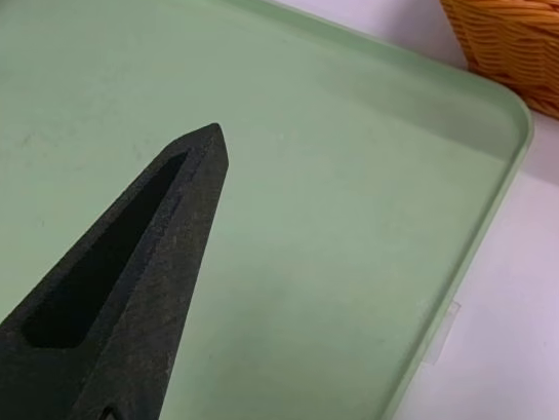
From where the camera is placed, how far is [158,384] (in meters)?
0.09

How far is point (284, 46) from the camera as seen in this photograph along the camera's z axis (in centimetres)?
38.3

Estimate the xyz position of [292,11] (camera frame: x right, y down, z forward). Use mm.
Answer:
(8, -115, 387)

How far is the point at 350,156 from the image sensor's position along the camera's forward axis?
1.073ft

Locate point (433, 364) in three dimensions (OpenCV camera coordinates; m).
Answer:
(0.061, 0.061, 0.259)

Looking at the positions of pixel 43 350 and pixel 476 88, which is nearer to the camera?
pixel 43 350

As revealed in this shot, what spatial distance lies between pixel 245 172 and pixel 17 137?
0.11 metres

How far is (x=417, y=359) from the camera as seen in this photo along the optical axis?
0.833ft

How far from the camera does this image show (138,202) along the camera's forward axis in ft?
0.33

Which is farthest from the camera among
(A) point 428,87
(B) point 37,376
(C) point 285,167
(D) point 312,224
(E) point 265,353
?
(A) point 428,87

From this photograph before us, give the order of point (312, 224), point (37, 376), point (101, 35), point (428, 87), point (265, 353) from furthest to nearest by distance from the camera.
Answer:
1. point (101, 35)
2. point (428, 87)
3. point (312, 224)
4. point (265, 353)
5. point (37, 376)

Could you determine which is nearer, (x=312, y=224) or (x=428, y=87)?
(x=312, y=224)

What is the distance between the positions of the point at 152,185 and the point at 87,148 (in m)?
0.25

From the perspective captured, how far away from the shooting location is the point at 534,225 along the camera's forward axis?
0.29 m

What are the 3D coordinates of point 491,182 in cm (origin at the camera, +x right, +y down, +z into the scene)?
(10.2, -1.3, 30.9)

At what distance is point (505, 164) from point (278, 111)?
120mm

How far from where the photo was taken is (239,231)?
1.002 feet

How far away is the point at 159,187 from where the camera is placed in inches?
4.15

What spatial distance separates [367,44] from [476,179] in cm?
10.7

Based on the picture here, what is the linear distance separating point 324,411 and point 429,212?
0.338ft

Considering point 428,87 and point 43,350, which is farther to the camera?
point 428,87

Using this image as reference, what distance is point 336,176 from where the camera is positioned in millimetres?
320

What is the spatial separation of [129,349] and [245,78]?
29.8cm
